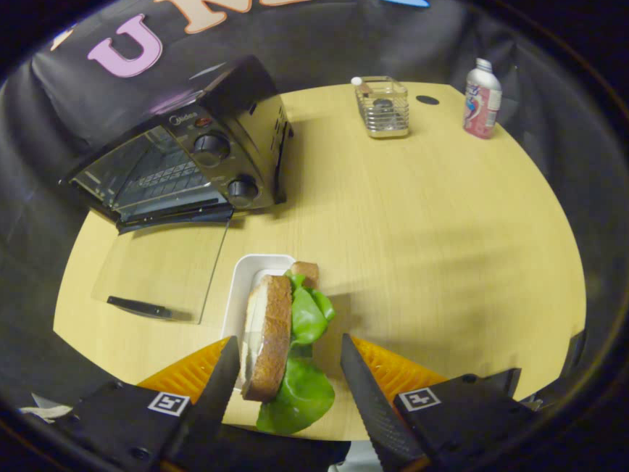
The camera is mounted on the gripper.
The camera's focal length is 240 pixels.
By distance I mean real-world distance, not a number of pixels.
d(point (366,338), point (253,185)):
0.229 m.
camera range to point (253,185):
0.261 m.
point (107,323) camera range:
0.277 m.
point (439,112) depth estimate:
0.395 m.
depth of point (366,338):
0.223 m.
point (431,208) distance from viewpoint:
0.286 m.
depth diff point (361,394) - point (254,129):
-0.156 m.
